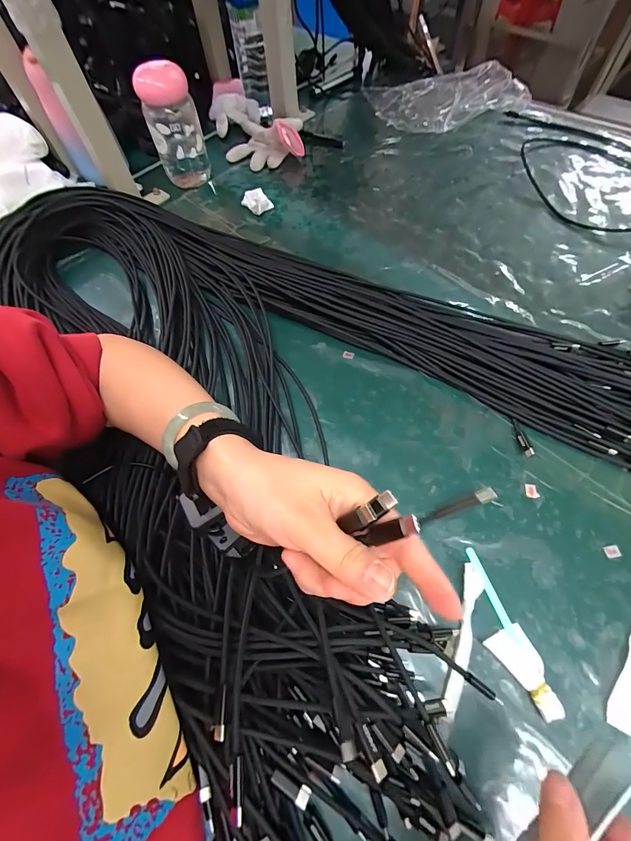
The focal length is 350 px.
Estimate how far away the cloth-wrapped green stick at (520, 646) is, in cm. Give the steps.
Edges: (466, 554), (564, 714)
True size ≈ 14.3 cm
Size in the image = √((564 − 466)² + (714 − 554)²) = 188 px
Depth = focal length × true size / size in the image = 350 × 14.3 / 188 = 26.6 cm
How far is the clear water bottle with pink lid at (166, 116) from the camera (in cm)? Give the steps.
Edges: (151, 60), (196, 187)
True size ≈ 18.4 cm
Size in the image = √((196 − 151)² + (187 − 60)²) = 135 px
Depth = focal length × true size / size in the image = 350 × 18.4 / 135 = 47.7 cm
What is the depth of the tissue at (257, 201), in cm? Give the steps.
Edges: (246, 190), (264, 213)
True size ≈ 4.1 cm
Size in the image = √((264 − 246)² + (213 − 190)²) = 29 px
Depth = focal length × true size / size in the image = 350 × 4.1 / 29 = 49.5 cm
